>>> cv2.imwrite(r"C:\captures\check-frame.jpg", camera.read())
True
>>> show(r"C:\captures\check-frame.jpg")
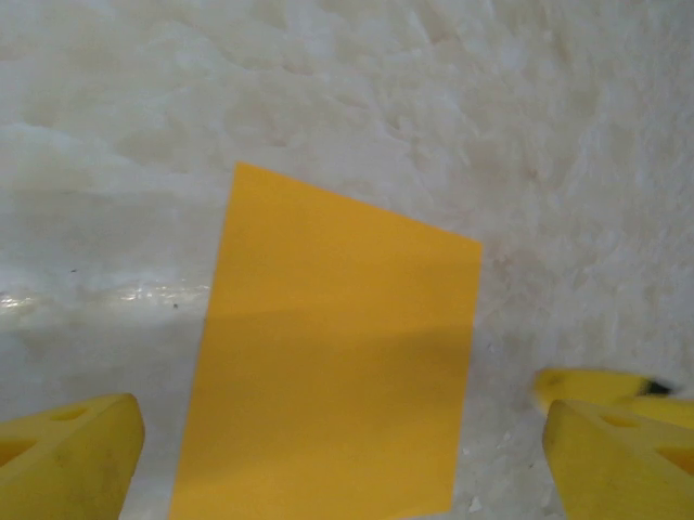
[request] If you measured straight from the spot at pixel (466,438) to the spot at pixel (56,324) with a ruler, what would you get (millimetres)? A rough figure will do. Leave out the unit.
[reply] 271
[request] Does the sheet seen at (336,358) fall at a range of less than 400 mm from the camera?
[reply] yes
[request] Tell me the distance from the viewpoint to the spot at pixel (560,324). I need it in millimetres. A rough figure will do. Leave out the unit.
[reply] 379
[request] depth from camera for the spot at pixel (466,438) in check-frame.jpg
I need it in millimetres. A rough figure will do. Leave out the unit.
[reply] 312
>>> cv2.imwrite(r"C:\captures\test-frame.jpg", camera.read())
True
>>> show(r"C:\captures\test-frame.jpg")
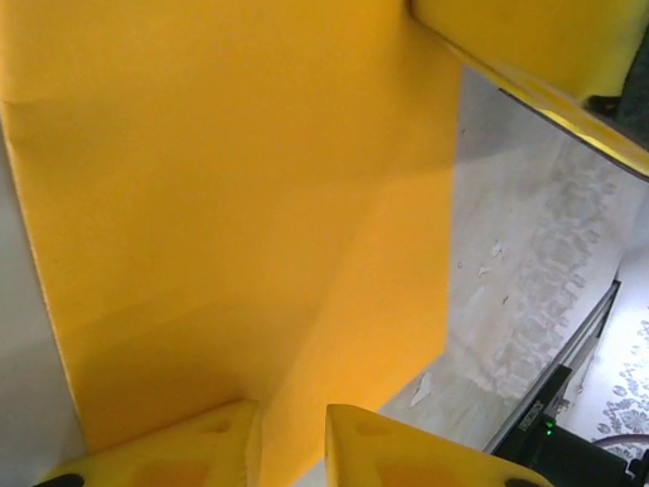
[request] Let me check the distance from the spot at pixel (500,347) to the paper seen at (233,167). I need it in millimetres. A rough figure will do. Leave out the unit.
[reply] 206
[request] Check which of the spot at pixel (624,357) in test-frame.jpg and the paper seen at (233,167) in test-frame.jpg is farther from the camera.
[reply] spot at pixel (624,357) in test-frame.jpg
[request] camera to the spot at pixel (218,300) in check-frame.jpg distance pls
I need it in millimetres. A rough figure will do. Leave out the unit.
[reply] 218
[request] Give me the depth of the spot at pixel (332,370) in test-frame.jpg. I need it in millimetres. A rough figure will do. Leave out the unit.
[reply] 114
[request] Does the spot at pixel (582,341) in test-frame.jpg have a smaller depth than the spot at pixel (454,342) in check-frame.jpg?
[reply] no
